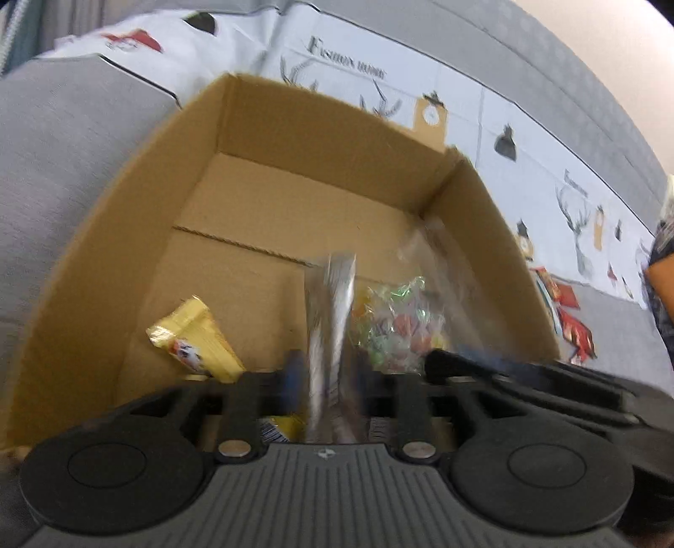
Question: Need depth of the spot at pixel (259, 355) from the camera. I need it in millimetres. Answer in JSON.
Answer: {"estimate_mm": 209}

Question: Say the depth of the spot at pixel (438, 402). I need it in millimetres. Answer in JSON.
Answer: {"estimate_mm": 82}

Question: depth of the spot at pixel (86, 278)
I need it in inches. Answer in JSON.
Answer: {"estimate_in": 4.3}

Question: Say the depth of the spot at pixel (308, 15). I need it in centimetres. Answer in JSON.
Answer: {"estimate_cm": 34.0}

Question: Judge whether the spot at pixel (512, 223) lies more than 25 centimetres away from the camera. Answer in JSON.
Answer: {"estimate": true}

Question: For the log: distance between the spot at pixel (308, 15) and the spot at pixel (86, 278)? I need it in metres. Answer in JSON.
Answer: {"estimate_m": 0.462}

